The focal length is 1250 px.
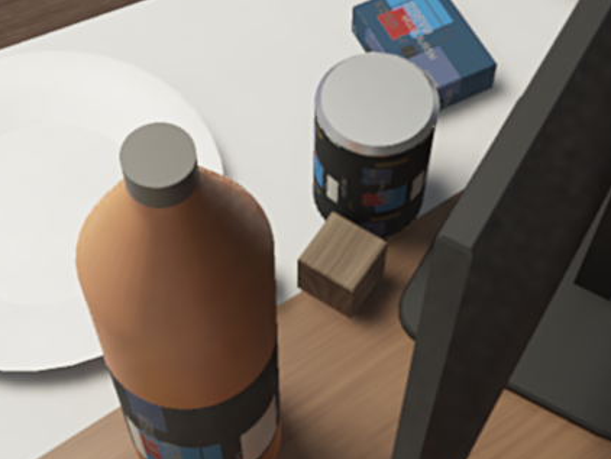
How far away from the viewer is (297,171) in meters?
0.84

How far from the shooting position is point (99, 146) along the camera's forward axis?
0.84 meters

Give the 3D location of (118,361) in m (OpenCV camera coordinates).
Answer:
(-0.086, 0.060, 0.567)

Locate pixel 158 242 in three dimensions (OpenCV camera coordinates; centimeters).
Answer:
(-5.9, 0.5, 49.7)

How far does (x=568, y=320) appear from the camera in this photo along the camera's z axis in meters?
0.78

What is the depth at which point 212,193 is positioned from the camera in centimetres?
50.5

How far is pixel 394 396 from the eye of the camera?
761mm

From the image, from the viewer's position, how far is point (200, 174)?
0.49m

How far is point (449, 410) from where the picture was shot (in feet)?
1.21

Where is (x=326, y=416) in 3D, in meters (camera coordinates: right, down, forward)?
(0.013, 0.113, 0.754)

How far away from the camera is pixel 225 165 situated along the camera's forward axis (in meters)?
0.84

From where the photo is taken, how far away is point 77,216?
2.680 ft
